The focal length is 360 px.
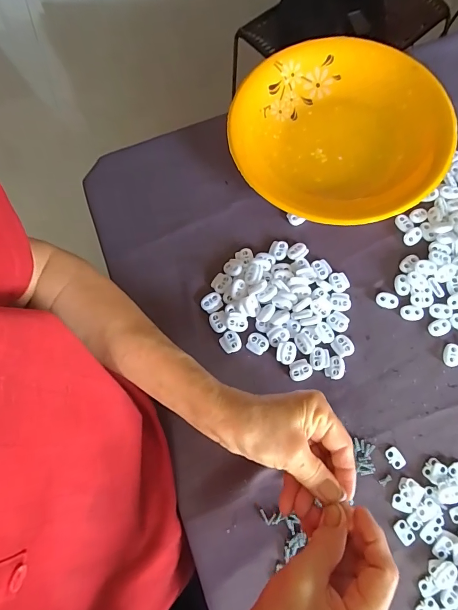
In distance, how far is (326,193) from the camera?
383 millimetres

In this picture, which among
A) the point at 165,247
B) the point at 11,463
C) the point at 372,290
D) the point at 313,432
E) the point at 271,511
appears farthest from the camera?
the point at 165,247

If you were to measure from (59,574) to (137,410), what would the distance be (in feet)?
0.372

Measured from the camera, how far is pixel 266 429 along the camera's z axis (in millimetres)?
249

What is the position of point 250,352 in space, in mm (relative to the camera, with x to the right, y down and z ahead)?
(25, 46, 360)

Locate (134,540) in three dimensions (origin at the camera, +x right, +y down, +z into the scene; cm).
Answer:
(-7.2, 18.8, 30.5)

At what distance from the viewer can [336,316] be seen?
35.3cm

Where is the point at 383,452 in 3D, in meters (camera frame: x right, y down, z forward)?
(0.144, 0.136, 0.316)

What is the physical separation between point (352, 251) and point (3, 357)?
0.313 metres

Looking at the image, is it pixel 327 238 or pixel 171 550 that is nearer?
pixel 171 550

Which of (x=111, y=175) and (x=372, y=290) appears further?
(x=111, y=175)

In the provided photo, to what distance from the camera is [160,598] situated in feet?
1.060

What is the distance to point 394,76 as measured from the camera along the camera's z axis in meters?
0.400

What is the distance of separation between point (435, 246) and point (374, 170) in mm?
111

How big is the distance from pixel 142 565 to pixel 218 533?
0.208ft

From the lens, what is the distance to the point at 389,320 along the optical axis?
13.69 inches

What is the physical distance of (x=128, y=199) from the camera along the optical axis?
1.415ft

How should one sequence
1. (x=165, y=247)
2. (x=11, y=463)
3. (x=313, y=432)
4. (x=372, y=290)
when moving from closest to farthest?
(x=11, y=463) → (x=313, y=432) → (x=372, y=290) → (x=165, y=247)

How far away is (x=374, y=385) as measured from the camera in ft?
1.093

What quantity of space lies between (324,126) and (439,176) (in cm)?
15.3

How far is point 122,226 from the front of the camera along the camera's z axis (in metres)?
0.423

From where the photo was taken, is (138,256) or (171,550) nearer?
(171,550)

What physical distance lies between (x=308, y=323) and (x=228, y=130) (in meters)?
0.228
